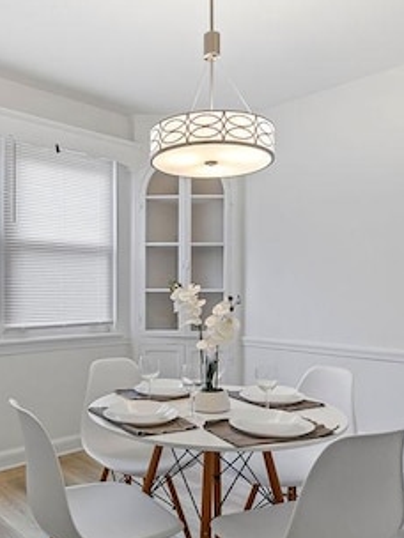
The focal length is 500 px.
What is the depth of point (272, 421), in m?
1.820
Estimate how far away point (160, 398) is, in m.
2.281
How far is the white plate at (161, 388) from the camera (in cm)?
235.4
